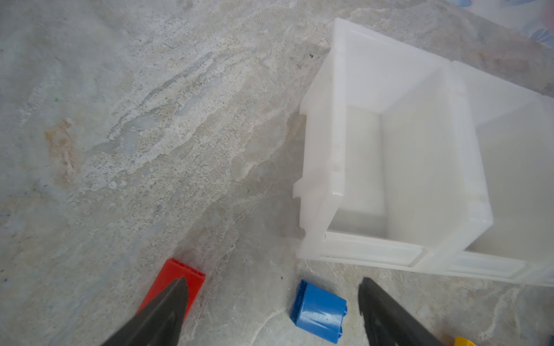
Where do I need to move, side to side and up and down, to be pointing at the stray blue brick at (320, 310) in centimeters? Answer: Right: 3.8 cm, down: 7.5 cm.
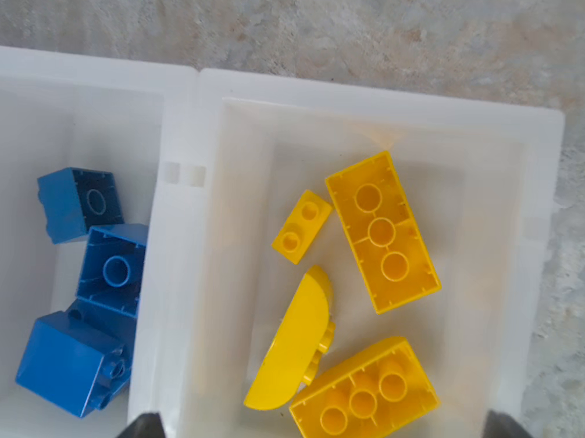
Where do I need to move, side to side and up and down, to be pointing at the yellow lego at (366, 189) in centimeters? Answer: Right: 1.4 cm, up: 1.4 cm.
